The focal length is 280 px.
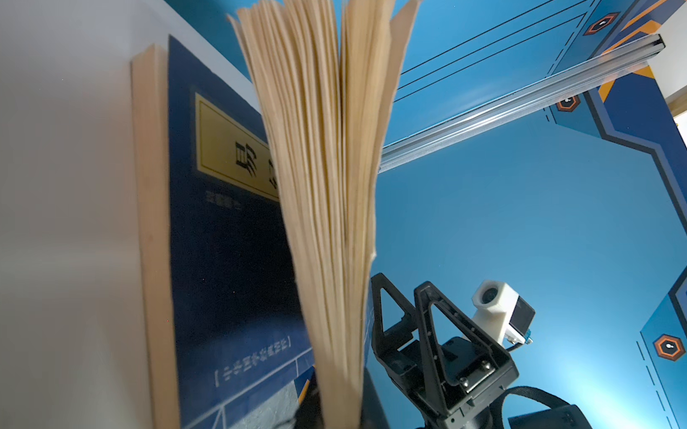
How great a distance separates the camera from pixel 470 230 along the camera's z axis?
2.181ft

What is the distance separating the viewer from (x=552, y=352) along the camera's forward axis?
59.3 centimetres

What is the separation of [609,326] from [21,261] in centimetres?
81.6

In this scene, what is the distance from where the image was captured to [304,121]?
0.070 meters

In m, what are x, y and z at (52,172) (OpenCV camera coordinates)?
(-0.073, -0.010, 0.071)

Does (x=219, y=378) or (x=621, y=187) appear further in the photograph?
(x=621, y=187)

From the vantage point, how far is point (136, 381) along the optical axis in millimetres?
75

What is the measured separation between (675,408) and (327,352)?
83.2 cm

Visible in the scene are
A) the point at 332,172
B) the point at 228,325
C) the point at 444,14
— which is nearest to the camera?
the point at 332,172

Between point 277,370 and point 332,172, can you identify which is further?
point 277,370

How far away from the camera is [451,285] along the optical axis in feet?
2.192

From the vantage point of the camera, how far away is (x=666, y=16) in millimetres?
516

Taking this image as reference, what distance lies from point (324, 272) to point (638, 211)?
776 mm

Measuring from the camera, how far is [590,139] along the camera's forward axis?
60.5 centimetres

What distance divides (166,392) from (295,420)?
38 mm

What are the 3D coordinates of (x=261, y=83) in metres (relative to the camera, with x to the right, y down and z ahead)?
(-0.020, -0.030, 0.070)

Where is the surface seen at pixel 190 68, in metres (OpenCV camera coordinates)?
(-0.058, -0.052, 0.109)

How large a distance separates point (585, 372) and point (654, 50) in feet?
1.995

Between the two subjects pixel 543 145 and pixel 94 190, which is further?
pixel 543 145

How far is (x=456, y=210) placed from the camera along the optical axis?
67.9 cm

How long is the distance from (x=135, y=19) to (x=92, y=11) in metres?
0.017

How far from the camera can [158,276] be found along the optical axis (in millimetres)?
83

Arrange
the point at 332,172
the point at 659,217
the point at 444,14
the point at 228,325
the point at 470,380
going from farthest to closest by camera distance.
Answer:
the point at 659,217, the point at 444,14, the point at 470,380, the point at 228,325, the point at 332,172
